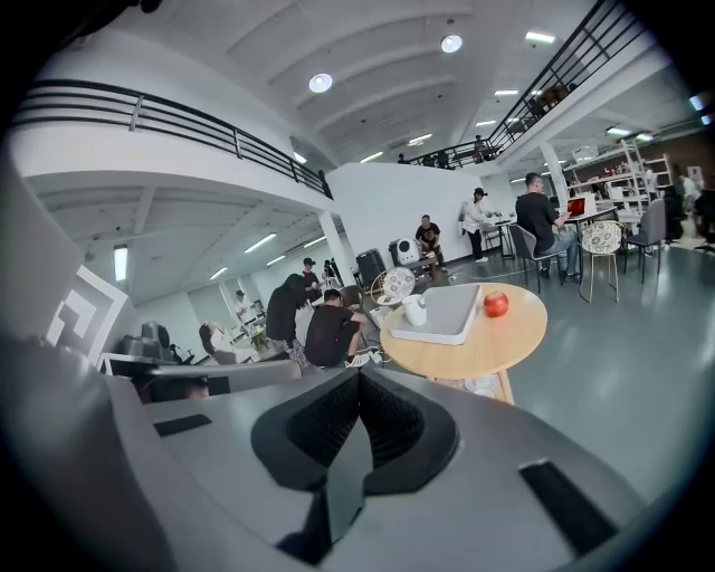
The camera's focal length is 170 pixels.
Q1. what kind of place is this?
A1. a big indoor workspace with an upper level

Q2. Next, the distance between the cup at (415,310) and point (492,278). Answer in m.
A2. roughly 2.72 m

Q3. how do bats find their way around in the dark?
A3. many bats use echolocation, making sounds and listening for the echoes.

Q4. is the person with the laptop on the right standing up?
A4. no, they're sitting

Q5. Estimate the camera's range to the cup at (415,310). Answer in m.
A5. Somewhere near 0.53 m.

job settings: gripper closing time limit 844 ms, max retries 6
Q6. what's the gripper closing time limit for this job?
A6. 844 ms

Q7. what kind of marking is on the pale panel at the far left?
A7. it has an angular design made of thick white lines.

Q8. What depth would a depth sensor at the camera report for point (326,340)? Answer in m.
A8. That's 1.50 m.

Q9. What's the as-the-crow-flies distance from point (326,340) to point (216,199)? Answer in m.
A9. approx 2.57 m

